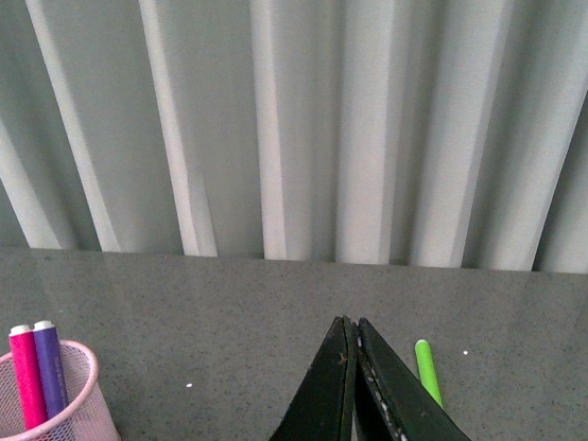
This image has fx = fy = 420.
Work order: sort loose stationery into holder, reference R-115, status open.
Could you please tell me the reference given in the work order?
R-115
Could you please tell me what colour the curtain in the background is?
Light grey
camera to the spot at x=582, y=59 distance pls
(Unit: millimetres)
I'd estimate 447 mm.
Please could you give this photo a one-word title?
Markers
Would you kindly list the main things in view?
Markers, mesh cup, curtain, dark gripper, grey surface
